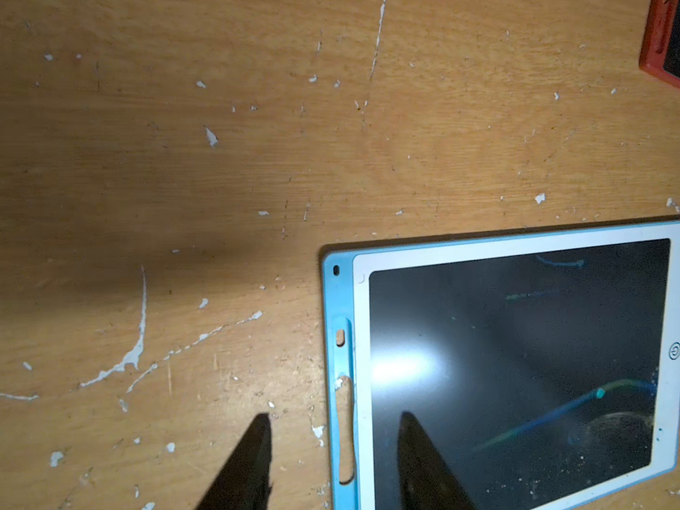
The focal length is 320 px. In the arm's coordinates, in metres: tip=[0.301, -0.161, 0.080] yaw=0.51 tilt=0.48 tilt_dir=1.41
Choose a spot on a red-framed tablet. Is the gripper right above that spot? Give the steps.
Red-framed tablet: at (670, 57)
Where the gripper would land: (283, 338)
Error right in the picture ~ 0.254 m
Error up in the picture ~ 0.153 m
Picture right, in the arm's axes = (cos(yaw), sin(yaw)) = (cos(0.51), sin(0.51)) = (0.873, 0.488)
Picture up, in the arm's axes = (-sin(yaw), cos(yaw)) = (-0.488, 0.873)
Move = error right * picture right + error up * picture up = 0.254 * (0.873, 0.488) + 0.153 * (-0.488, 0.873) = (0.147, 0.258) m
New position = tip + move = (0.301, -0.161) + (0.147, 0.258) = (0.448, 0.097) m
Length of the move = sqrt(0.147**2 + 0.258**2) = 0.297 m
Lined up (within 0.02 m)? 0.297 >= 0.02, so no
